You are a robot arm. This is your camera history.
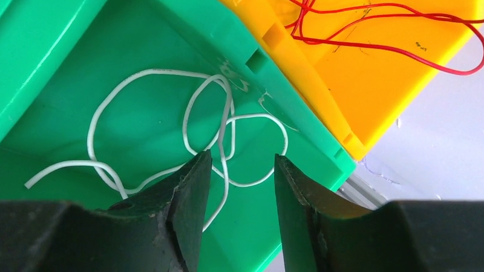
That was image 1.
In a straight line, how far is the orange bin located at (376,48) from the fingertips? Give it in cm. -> 11.5 centimetres
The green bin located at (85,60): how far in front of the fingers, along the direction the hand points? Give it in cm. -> 2.5 centimetres
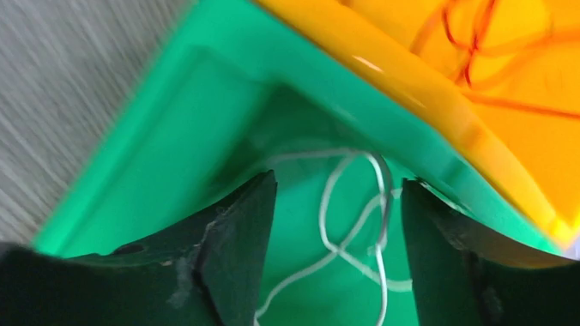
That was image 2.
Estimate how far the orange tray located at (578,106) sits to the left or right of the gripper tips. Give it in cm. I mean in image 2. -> Right: 12.1 centimetres
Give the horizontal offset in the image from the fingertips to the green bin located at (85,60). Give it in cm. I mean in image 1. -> Left: 7.7 centimetres
